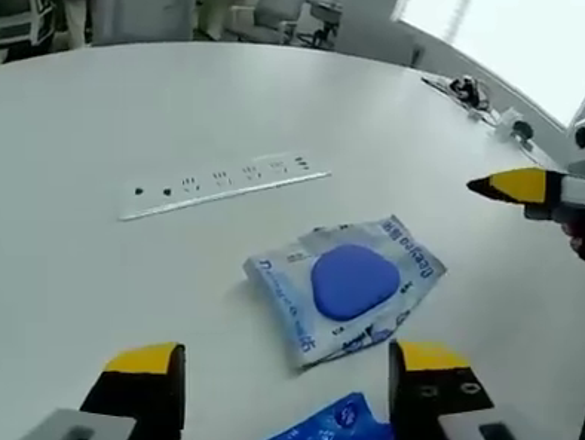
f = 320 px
The surface at [354, 98] appears at a camera distance of twenty-eight inches.
The surface at [279, 28] appears at a camera distance of ninety-one inches.
The surface at [544, 248] appears at a camera distance of twenty inches.
The surface at [303, 295] appears at a camera distance of eleven inches.
The surface at [104, 281] appears at a camera distance of nine inches.
The surface at [294, 373] appears at a camera distance of nine inches.
The camera is separated from the surface at [73, 367] by seven inches.
